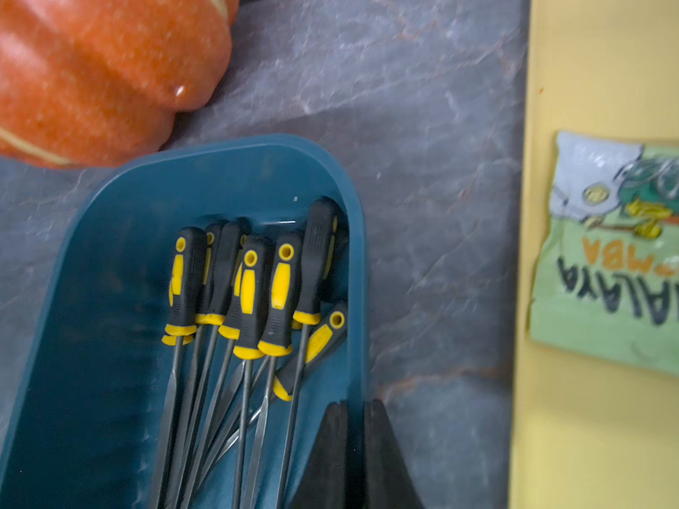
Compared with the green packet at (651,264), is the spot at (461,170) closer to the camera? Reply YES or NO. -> NO.
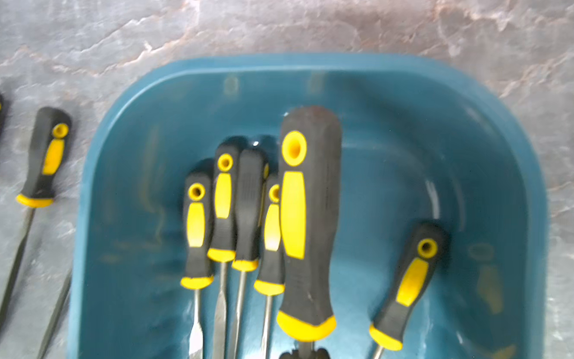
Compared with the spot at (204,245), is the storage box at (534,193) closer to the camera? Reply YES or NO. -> YES.
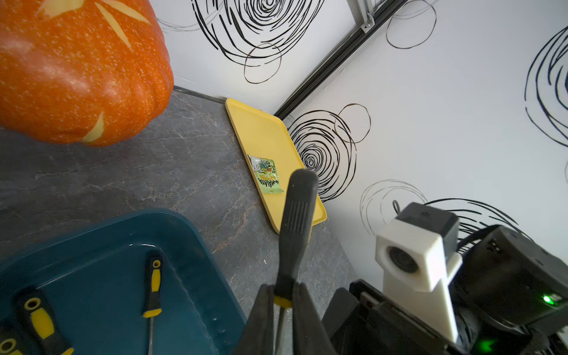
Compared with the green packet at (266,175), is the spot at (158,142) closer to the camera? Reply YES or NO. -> YES.
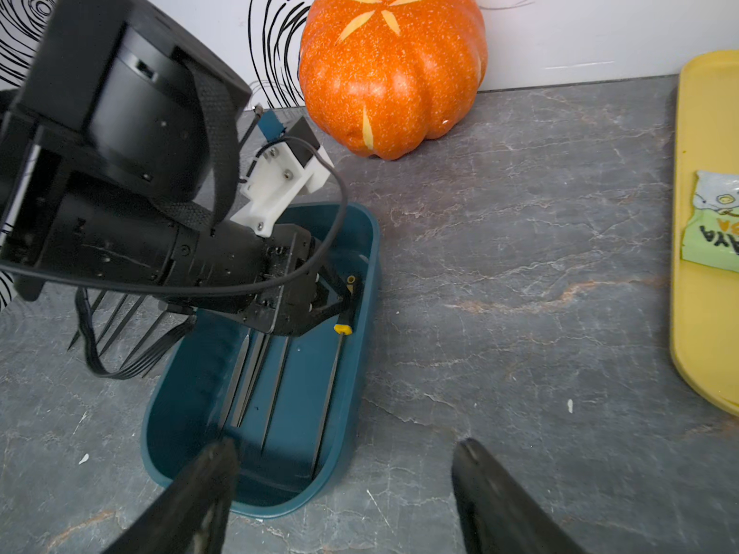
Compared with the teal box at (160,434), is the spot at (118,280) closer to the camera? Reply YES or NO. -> YES.
